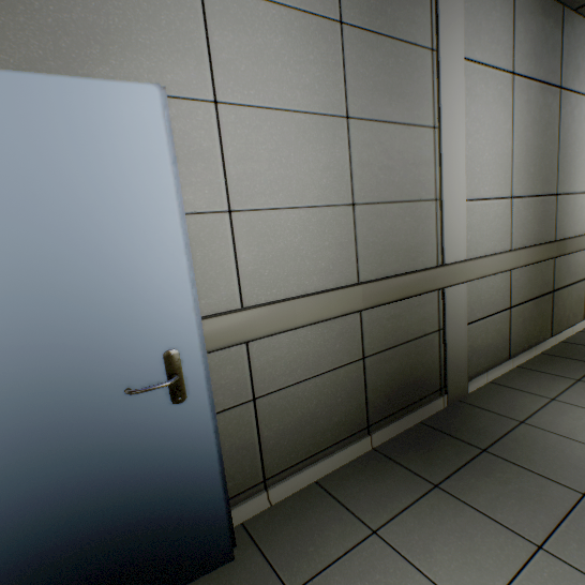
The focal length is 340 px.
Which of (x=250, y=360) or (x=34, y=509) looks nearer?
(x=34, y=509)

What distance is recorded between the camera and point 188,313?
1349mm

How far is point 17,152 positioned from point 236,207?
33.7 inches

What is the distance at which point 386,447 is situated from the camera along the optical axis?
7.65 ft

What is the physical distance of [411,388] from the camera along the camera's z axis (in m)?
2.56

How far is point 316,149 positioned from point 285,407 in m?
1.45

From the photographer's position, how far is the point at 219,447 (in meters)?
1.52

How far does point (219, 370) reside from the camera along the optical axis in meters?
1.68

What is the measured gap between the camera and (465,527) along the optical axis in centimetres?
166

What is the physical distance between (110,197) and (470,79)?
9.10ft

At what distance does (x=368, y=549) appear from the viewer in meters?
1.58

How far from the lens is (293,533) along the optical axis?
1698 mm

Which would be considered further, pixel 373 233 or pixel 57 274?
pixel 373 233

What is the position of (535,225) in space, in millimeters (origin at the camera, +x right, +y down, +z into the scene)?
(2342, -642, 3461)

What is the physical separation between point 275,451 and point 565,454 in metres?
1.76

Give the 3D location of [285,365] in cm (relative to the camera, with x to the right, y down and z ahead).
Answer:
(-4, 41, 191)

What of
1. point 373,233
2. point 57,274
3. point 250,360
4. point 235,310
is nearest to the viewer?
point 57,274

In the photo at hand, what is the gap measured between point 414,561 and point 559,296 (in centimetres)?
360

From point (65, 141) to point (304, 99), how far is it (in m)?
1.22

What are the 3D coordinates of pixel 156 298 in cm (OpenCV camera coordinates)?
(-52, 2, 129)

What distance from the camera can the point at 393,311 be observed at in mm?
2383

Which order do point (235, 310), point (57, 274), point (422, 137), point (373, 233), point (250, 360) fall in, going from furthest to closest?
point (422, 137), point (373, 233), point (250, 360), point (235, 310), point (57, 274)

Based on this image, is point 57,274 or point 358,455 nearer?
point 57,274
